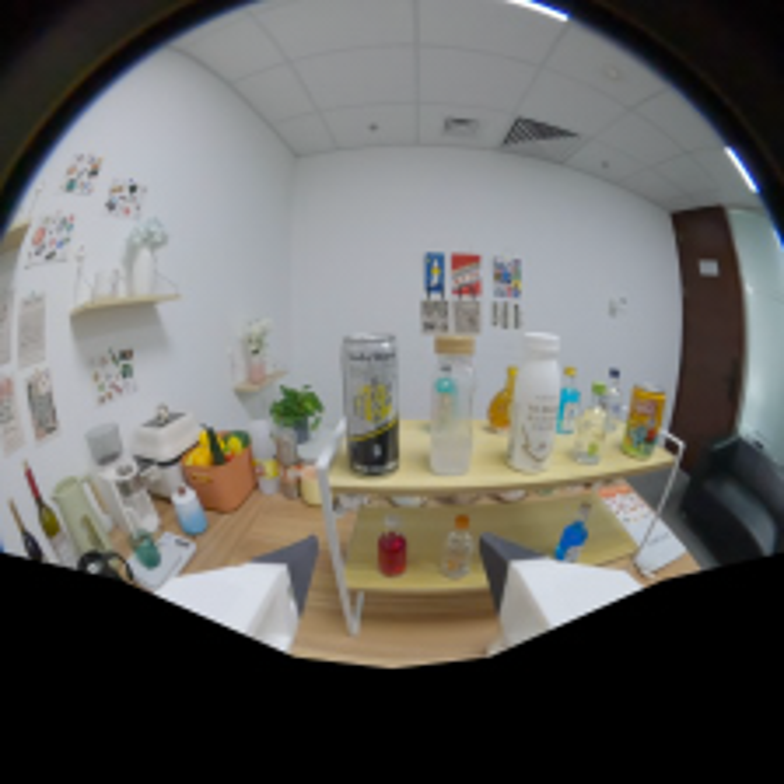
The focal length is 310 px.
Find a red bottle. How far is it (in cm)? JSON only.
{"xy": [393, 551], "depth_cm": 35.0}
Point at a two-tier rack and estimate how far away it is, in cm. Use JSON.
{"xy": [498, 477], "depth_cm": 30.3}
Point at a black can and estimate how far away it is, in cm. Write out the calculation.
Pixel: (369, 407)
Endpoints: (371, 337), (371, 474)
Apparent size = 474 - 337 = 137 px
Physical size ≈ 13.6 cm
Distance = focal length * physical size / apparent size = 310 * 13.6 / 137 = 30.8 cm
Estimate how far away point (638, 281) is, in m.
1.811
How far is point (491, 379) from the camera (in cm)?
211.8
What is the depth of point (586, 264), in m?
1.837
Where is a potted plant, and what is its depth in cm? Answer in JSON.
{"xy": [295, 418], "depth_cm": 145.0}
